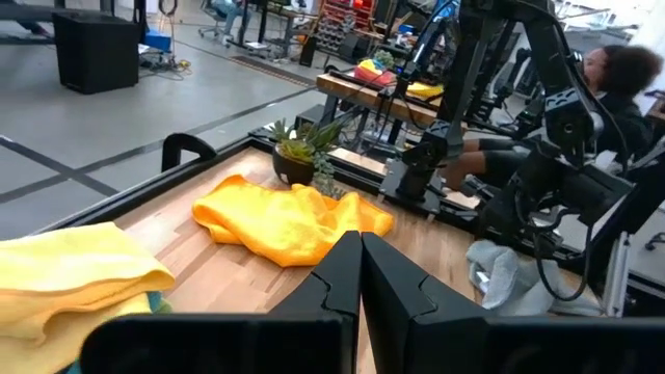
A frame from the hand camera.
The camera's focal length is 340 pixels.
how far is it the spot at (23, 48) to the spot at (509, 269)
In m, please. Answer in a sentence.

My estimate is 4.59 metres.

Determine whether the spot at (85, 110) is positioned at a distance of less than 1.1 metres from the camera.

no

Work out whether the spot at (203, 122) or the spot at (313, 185) is the more distant one. Answer in a sentence.

My answer is the spot at (203, 122).

Work out how far the spot at (23, 48) is from the camera's viewpoint. In m, please. Answer in a sentence.

I'd estimate 3.28 metres.

the depth at the spot at (423, 357)? In m, please. Tell me briefly.

0.05 metres or so.

the depth at the spot at (78, 183)? In m, please. Answer in a sentence.

That's 1.82 metres.

